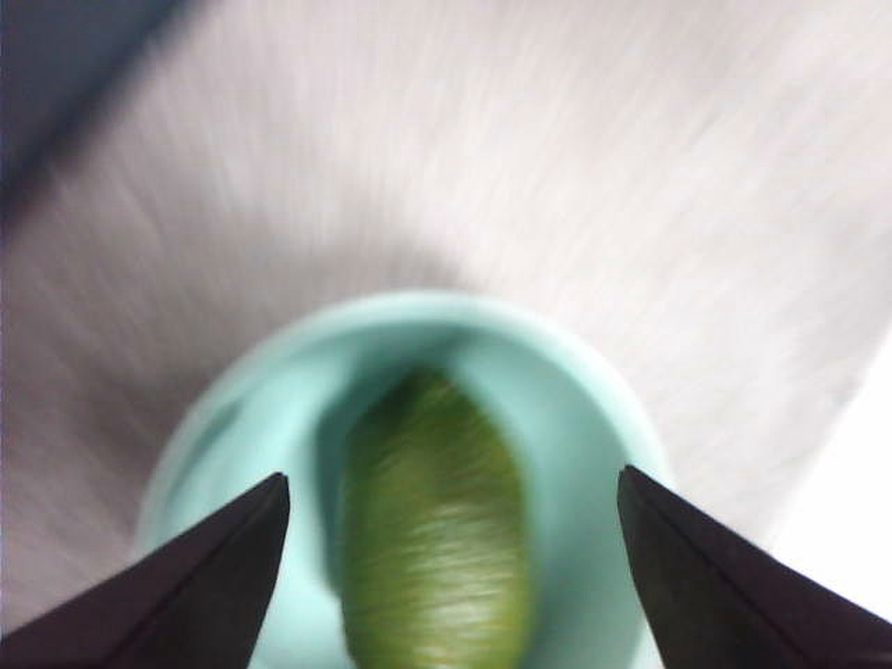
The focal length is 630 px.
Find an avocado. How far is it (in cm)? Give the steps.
Position in the image: (435, 542)
Edges: (342, 519), (524, 519)
Apparent span = 524 − 342 = 182 px
Actual span ≈ 4.6 cm
Depth = focal length × actual span / apparent span = 630 × 4.6 / 182 = 15.9 cm
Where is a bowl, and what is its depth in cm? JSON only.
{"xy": [418, 305], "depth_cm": 14.8}
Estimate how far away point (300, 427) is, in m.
0.184
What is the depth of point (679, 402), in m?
0.220
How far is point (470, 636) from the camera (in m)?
0.148
